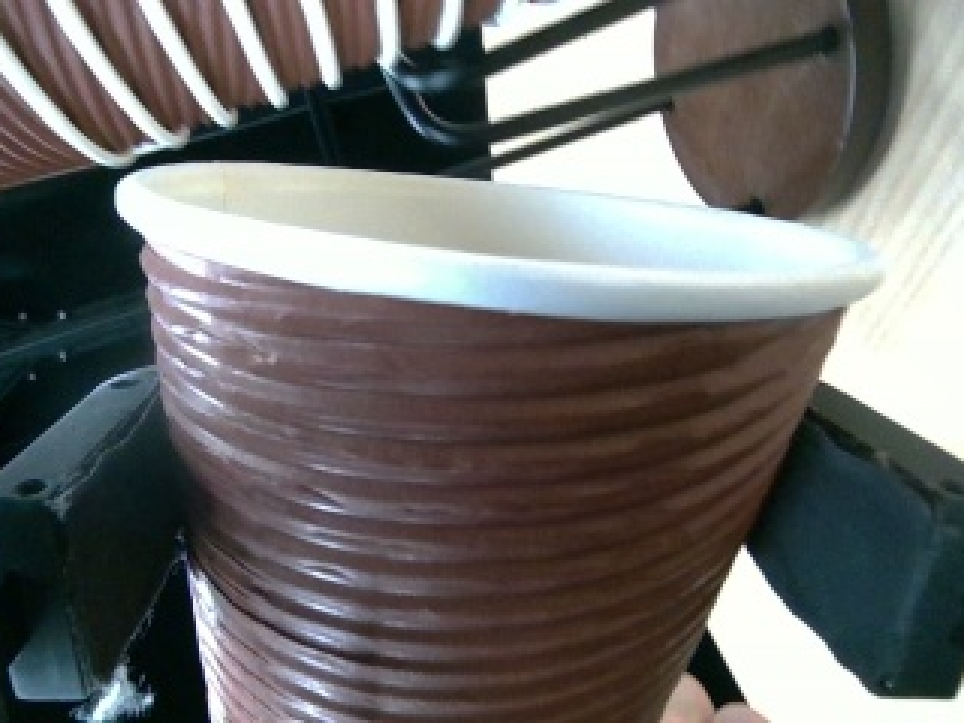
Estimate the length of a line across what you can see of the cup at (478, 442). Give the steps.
Actual span ~ 6.2 cm
Edges: (176, 442), (787, 442)
Apparent span = 787 - 176 = 611 px
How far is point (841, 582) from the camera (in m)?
0.071
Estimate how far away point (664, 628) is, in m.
0.067
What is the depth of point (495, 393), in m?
0.051
